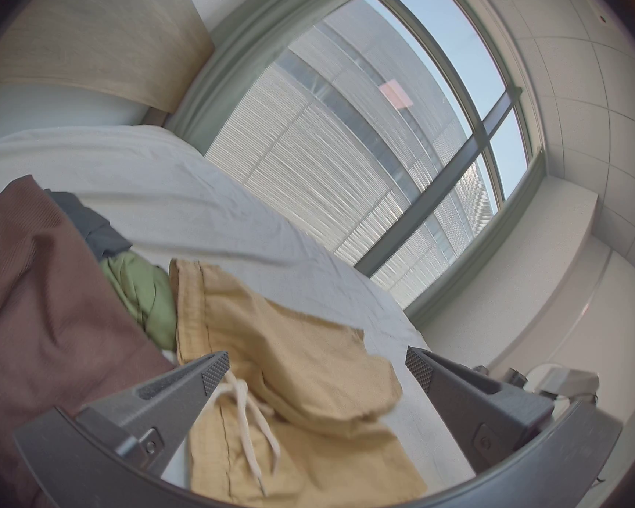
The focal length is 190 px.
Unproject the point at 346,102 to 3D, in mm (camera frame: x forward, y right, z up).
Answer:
(969, 182, 921)

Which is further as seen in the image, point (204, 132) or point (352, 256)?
point (352, 256)

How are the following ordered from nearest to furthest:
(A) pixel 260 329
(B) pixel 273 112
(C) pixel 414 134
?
1. (A) pixel 260 329
2. (B) pixel 273 112
3. (C) pixel 414 134

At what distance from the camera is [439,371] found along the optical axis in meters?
0.06

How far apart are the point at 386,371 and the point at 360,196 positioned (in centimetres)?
114.1

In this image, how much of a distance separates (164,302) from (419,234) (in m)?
1.67

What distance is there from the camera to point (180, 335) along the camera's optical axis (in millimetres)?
146

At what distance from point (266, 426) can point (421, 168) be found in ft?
5.46

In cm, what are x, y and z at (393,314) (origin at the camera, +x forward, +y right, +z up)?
(104.9, 44.6, -35.4)

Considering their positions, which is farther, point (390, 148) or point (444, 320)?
point (444, 320)

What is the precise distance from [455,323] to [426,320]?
0.31m

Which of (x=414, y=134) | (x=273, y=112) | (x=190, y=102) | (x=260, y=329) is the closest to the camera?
(x=260, y=329)

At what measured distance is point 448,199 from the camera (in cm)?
139.4

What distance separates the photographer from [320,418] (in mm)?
152

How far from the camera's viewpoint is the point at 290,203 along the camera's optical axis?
3.899ft

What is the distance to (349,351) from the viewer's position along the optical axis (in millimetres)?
410

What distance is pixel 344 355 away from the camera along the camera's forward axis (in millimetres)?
381

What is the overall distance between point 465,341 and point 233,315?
2181 mm

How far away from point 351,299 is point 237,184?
29.00 inches

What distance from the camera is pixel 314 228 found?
131.2 cm

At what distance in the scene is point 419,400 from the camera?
42.1cm

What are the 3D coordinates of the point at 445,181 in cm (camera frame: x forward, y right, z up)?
(127.3, 100.8, 56.7)

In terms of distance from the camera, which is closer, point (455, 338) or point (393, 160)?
point (393, 160)
